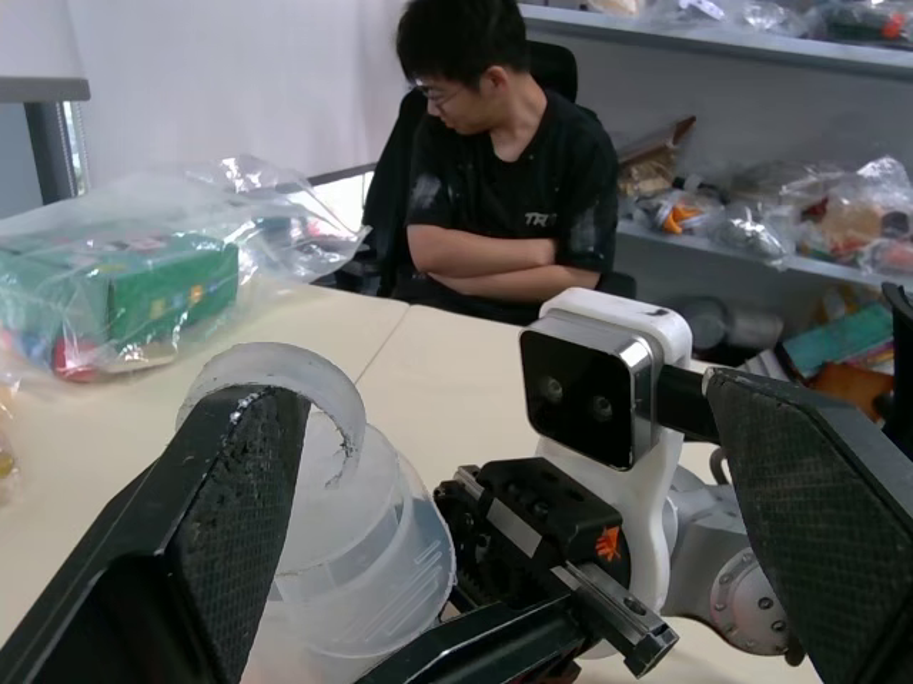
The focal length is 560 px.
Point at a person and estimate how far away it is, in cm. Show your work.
Location: (491, 170)
Opposite edges: (412, 155), (617, 168)
Size in the image = √((617 - 412)² + (168 - 155)²) = 205 px
Physical size ≈ 37.0 cm
Depth = focal length × physical size / size in the image = 560 × 37.0 / 205 = 101.1 cm
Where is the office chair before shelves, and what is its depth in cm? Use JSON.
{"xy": [390, 193], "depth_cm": 109.2}
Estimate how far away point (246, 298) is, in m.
0.60
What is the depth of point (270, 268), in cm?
63.1
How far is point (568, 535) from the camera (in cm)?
14.9
